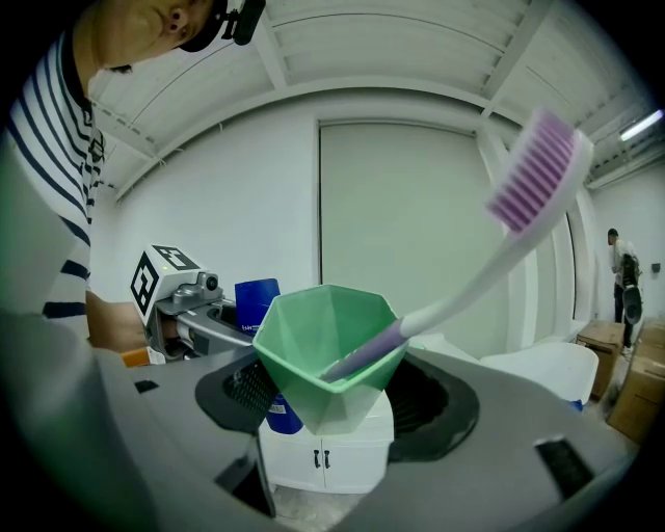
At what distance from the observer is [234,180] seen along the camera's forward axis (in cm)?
100.3

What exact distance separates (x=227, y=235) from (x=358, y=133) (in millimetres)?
1321

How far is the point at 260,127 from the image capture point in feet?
3.372

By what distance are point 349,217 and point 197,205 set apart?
4.165 feet

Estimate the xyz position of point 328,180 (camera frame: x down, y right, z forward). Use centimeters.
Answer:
(-63.1, -3.2, 107.8)

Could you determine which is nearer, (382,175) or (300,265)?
(300,265)

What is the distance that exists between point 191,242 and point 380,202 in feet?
4.919

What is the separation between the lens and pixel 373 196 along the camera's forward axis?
1035 mm

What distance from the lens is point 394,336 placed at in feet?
0.181

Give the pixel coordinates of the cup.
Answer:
(328, 353)

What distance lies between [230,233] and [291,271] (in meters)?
0.545

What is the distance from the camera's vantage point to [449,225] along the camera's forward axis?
0.975 metres

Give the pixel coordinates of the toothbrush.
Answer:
(523, 191)

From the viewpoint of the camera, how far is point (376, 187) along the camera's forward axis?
3.405ft

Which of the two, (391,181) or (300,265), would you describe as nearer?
(300,265)

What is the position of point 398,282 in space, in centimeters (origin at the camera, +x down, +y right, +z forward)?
(10.9, 42.8, 98.2)

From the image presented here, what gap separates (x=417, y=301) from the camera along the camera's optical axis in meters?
0.964

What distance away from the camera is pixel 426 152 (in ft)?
3.355
